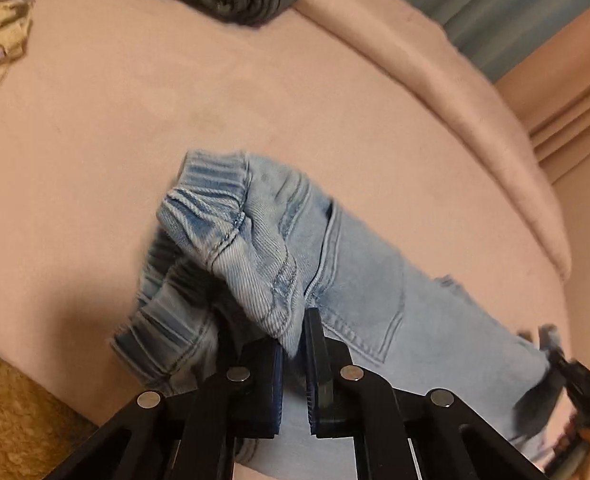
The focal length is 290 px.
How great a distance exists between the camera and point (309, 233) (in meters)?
0.19

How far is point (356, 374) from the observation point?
0.08m

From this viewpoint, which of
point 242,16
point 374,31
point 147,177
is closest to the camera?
point 147,177

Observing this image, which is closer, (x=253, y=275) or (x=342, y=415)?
(x=342, y=415)

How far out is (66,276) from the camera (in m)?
0.12

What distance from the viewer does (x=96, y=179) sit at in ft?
0.49

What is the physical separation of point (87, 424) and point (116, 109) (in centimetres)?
20.1

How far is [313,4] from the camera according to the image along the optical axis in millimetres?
404

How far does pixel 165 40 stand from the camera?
0.758 feet

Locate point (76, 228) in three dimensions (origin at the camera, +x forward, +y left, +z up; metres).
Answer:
(0.133, 0.121, 0.007)

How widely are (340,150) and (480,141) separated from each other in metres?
0.44

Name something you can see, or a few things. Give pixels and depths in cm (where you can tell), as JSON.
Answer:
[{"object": "tan fuzzy rug", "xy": [21, 428]}, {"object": "pink bed", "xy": [130, 115], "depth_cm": 17.9}, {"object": "elastic waistband", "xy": [211, 199]}, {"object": "rolled pink blanket", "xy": [439, 72], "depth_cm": 47.0}]

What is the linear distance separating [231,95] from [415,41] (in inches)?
20.51

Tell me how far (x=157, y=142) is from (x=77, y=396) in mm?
164

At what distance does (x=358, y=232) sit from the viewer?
21.4 cm

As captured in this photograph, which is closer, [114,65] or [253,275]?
[253,275]

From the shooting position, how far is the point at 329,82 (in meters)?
0.34

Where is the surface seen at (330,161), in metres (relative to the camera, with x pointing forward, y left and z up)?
(0.268, -0.033, 0.072)
